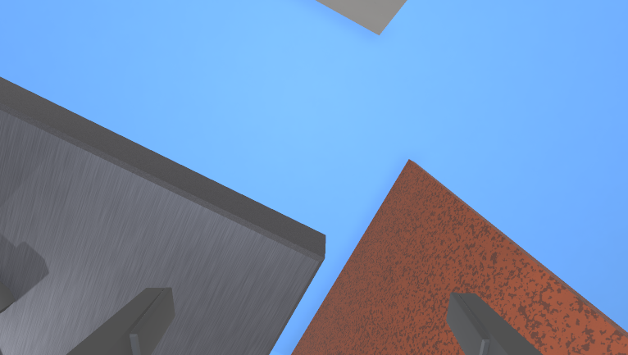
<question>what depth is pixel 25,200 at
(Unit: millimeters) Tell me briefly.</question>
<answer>Looking through the camera, pixel 25,200 is about 144 millimeters away.</answer>
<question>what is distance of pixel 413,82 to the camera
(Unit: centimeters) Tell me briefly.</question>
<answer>The distance between the lens and pixel 413,82 is 85.0 centimeters.</answer>
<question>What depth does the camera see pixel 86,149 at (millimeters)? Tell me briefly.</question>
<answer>From the lens, pixel 86,149 is about 136 millimeters away.</answer>
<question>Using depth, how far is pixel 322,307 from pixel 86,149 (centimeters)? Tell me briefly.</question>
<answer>The distance of pixel 322,307 from pixel 86,149 is about 98.4 centimeters.</answer>
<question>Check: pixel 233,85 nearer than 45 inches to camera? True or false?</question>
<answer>True.</answer>
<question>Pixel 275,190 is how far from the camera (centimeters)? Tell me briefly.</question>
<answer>Measured from the camera, pixel 275,190 is 95.0 centimeters away.</answer>
